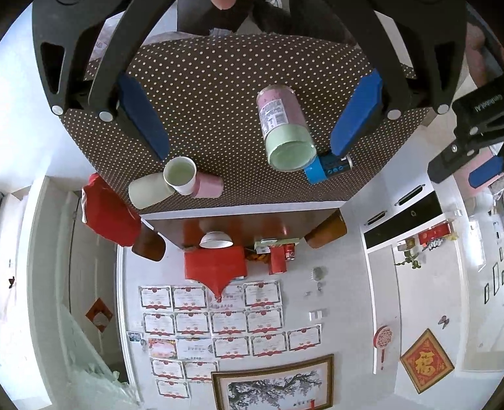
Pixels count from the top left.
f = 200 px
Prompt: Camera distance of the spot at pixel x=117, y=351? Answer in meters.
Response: 1.6 m

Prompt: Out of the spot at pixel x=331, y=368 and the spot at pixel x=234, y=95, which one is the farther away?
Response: the spot at pixel x=331, y=368

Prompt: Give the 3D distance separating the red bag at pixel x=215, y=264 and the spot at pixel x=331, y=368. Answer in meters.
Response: 1.3 m

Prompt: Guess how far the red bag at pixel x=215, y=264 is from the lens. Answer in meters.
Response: 1.3 m

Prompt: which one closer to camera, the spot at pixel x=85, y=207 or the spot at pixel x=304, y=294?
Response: the spot at pixel x=85, y=207

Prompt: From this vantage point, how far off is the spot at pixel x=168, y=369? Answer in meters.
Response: 1.1 m

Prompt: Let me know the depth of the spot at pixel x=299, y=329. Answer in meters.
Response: 1.3 m

